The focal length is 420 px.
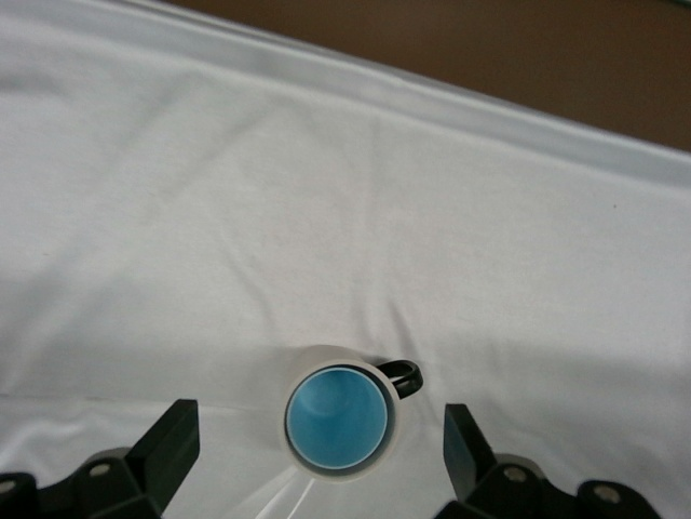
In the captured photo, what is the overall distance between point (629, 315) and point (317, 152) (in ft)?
1.24

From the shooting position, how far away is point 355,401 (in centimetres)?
37.6

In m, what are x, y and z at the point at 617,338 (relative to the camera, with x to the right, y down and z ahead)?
(0.292, 0.081, 0.452)

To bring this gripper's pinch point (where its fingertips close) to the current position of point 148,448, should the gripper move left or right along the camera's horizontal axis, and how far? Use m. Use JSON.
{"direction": "left", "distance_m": 0.046}

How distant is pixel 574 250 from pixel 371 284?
0.741ft

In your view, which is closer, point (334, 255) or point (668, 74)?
point (334, 255)

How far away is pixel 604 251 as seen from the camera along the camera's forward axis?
452 mm

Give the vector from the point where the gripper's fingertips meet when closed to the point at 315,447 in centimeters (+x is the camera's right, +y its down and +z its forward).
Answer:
(-1.6, 8.5, 17.2)

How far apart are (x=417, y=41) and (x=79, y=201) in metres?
0.35

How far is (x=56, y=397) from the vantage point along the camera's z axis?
14.13 inches

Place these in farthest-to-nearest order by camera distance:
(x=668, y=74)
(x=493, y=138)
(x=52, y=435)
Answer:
(x=668, y=74)
(x=493, y=138)
(x=52, y=435)

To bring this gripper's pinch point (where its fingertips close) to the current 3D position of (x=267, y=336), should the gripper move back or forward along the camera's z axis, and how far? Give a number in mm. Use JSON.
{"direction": "forward", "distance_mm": 226}

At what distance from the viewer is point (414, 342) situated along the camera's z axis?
0.41 metres

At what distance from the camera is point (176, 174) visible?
0.38 m

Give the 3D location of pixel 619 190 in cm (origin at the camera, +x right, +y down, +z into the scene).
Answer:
(29.7, -8.1, 45.7)

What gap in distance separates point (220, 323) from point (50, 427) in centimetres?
16.6

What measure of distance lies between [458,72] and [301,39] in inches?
6.35

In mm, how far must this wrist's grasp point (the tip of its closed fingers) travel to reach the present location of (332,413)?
235

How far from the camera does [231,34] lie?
1.280 ft

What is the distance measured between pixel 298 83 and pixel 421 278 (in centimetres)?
22.3

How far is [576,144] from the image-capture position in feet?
1.47

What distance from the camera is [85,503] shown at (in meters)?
0.09

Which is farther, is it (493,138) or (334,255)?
(493,138)

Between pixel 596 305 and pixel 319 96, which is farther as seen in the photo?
pixel 596 305

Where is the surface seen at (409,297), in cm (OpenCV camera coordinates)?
(6.0, 3.3, 41.4)

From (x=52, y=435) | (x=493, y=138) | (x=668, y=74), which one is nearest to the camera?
(x=52, y=435)

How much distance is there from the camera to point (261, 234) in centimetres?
39.1
